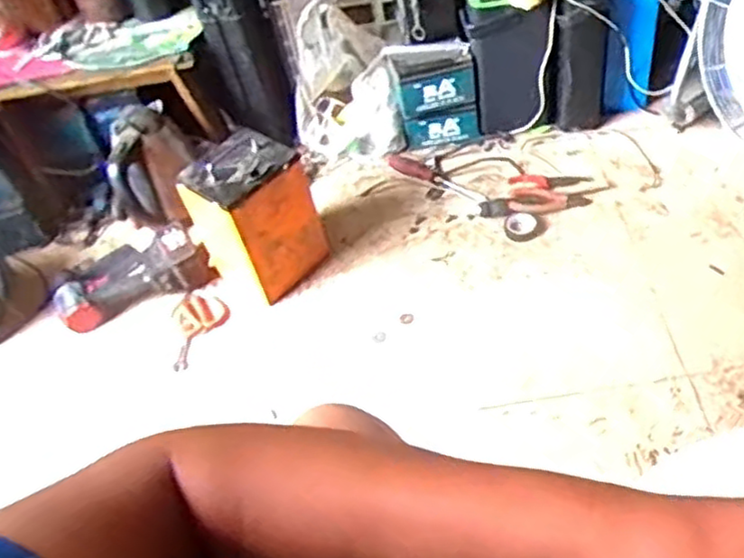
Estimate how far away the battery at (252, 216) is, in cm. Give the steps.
Opposite edges: (203, 143), (276, 302)
True span ≈ 30.1 cm
Span in pixels = sqrt((276 - 203)^2 + (302 - 143)^2) = 175 px
Focal length ≈ 720 px
Depth = focal length * true span / span in pixels = 720 * 30.1 / 175 = 123.8 cm
